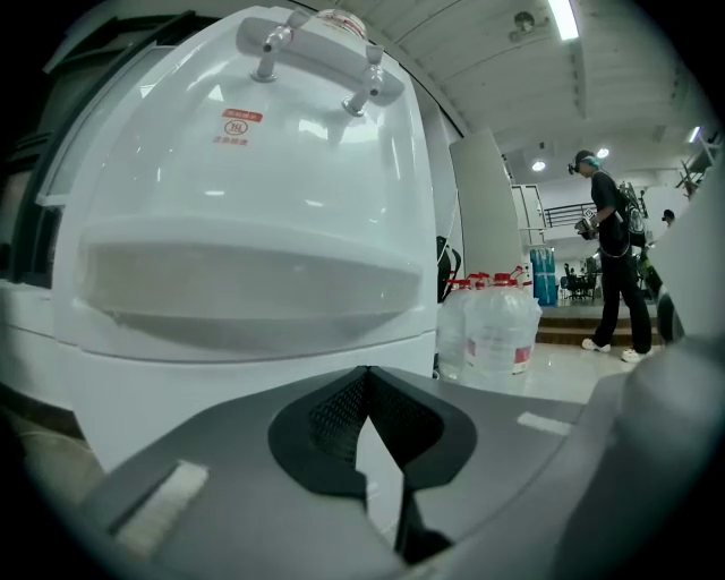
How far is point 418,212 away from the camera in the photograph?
6.14 inches

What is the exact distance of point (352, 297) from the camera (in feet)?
0.299

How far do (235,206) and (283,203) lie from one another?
0.033 m

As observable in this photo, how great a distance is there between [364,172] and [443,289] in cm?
91.6

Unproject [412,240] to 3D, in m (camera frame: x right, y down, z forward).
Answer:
(0.046, -0.043, 0.156)

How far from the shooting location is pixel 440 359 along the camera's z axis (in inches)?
32.06

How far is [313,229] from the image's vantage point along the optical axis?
12.1 centimetres

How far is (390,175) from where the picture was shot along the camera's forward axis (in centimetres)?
16.6

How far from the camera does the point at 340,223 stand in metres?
0.134

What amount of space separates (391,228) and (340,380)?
0.137 meters

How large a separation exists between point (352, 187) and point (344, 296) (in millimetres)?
109

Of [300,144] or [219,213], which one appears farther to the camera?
[300,144]

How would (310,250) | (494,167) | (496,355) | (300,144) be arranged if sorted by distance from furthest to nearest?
1. (494,167)
2. (496,355)
3. (300,144)
4. (310,250)

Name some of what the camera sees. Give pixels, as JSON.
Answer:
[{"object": "person", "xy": [612, 259]}]

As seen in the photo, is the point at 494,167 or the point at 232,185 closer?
the point at 232,185

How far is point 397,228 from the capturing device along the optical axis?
16.1 centimetres

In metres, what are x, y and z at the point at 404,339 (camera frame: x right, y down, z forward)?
(0.033, 0.043, 0.132)

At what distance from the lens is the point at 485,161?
1.010m
